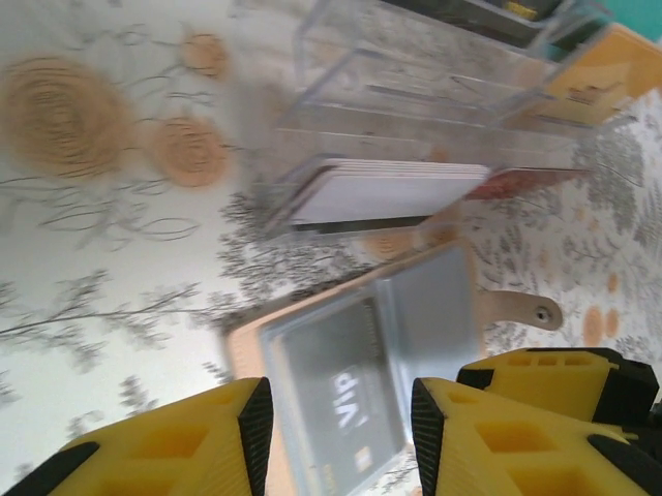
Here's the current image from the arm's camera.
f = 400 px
Query: Would the orange card seen at (600, 88) survive a crop that discards everything to the right of the gripper? Format: JSON
Result: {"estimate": "no"}
Query: Say the orange card seen at (600, 88) is blown rightward. Does it drift toward the middle or the edge of the image? Format: JSON
Result: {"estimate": "the edge"}
